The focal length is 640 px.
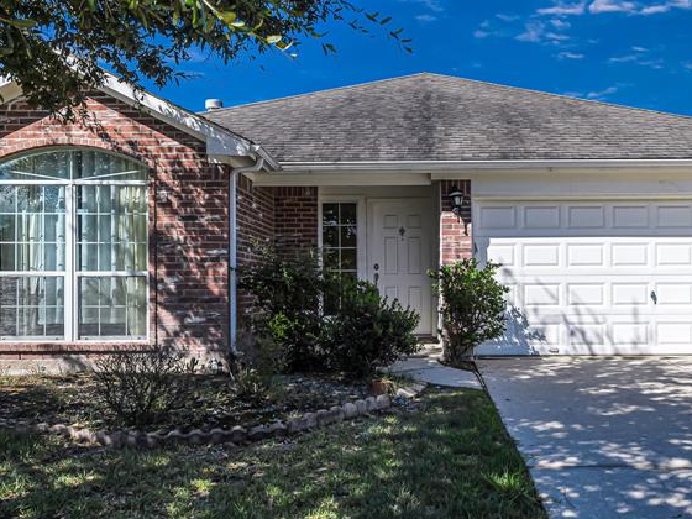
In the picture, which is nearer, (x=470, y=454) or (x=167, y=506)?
(x=167, y=506)

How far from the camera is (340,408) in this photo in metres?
5.73

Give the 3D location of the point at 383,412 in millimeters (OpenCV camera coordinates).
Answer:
(365, 1426, 5855)

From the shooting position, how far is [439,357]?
9.11m

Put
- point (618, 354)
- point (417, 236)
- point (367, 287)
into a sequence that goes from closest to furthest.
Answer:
1. point (367, 287)
2. point (618, 354)
3. point (417, 236)

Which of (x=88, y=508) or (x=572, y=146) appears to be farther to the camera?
(x=572, y=146)

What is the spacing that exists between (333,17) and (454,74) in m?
8.43

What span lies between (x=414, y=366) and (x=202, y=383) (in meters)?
2.86

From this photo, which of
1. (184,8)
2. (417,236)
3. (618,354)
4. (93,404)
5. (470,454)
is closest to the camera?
(184,8)

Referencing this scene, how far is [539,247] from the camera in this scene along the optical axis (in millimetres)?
9108

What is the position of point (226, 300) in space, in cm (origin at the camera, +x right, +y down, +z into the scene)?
(-145, 53, 812)

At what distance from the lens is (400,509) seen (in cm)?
339

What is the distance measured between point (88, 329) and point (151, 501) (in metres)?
5.13

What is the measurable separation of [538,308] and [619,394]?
287 centimetres

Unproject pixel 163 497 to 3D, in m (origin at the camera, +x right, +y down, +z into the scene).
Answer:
(-1.05, 1.40, 3.81)

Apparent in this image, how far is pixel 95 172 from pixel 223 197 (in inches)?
63.5

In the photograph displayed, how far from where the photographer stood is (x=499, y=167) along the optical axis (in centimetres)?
887

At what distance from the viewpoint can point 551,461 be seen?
422 cm

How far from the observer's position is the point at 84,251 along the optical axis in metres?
8.42

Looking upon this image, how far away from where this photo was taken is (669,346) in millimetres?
8802

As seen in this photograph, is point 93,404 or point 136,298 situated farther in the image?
point 136,298

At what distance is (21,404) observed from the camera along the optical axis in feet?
21.5

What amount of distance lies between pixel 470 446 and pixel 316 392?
2417 mm
